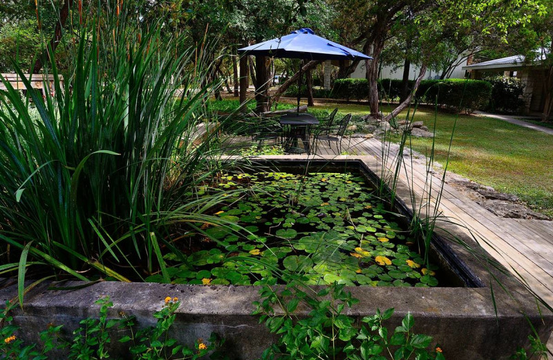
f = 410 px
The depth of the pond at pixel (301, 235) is 155.4 inches.
